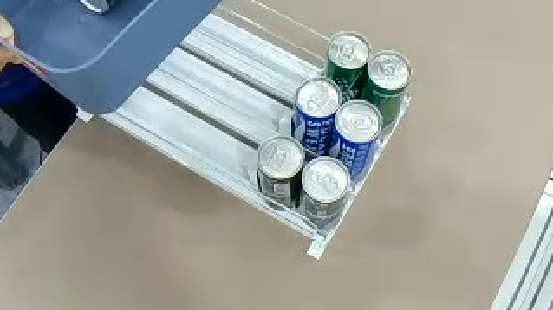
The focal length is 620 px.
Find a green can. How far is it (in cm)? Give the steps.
Position in the image: (389, 70)
Edges: (365, 83), (405, 93)
Apparent size = √((405 − 365)² + (93 − 83)²) = 41 px
Actual size ≈ 4.7 cm
Depth = focal length × actual size / apparent size = 620 × 4.7 / 41 = 71.1 cm
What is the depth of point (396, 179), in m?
0.81
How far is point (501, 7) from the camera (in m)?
0.93
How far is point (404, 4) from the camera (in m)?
0.91
